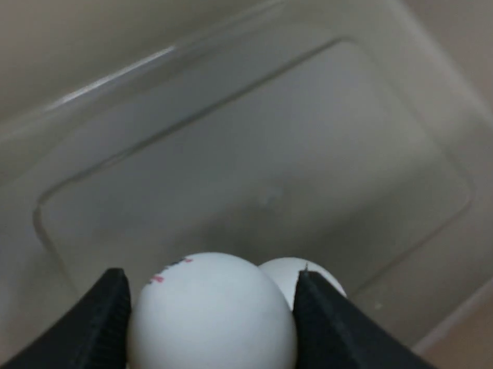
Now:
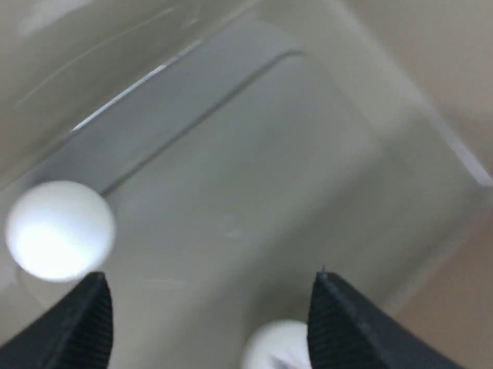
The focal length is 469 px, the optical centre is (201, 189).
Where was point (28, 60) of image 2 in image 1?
out of view
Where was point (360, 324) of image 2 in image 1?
on the gripper
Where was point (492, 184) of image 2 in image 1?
out of view
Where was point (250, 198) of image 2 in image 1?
[306, 184]
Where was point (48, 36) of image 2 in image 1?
out of view
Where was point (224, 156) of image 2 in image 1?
[284, 135]
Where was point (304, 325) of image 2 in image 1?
on the gripper
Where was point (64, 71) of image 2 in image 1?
out of view
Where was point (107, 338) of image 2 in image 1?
on the gripper
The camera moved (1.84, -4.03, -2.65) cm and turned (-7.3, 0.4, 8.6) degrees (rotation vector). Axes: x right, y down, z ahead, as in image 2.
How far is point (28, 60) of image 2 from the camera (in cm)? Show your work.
In image 1: out of view, so can't triangulate
Depth by eye ≈ 16.2 cm
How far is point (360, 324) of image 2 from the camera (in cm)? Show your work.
In image 1: it moves with the camera, so can't triangulate
Depth by eye ≈ 7.9 cm
